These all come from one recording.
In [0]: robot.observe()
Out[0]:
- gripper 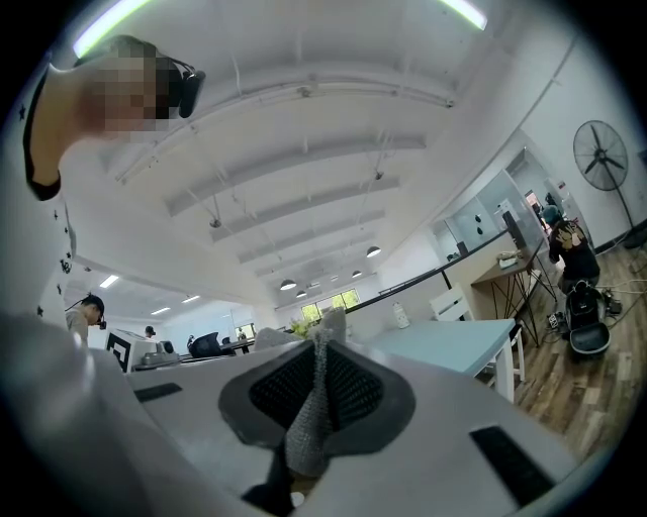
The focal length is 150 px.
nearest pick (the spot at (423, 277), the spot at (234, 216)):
spot at (423, 277)
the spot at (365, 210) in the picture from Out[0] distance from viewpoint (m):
4.88
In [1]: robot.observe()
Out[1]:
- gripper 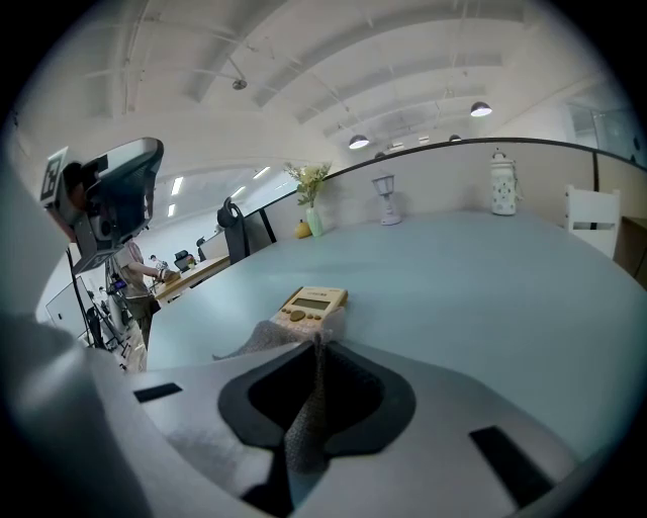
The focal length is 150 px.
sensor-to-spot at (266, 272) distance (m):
0.43
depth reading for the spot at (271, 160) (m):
2.91
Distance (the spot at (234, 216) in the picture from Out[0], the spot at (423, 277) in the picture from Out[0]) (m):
3.74
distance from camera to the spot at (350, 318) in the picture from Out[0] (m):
1.08
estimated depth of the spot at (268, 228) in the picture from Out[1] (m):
1.00
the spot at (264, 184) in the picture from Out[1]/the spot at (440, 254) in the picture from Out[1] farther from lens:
spot at (264, 184) in the picture from Out[1]
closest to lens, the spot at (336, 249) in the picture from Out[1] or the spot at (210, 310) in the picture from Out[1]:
spot at (210, 310) in the picture from Out[1]
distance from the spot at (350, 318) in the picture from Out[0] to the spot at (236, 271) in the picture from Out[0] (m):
4.39
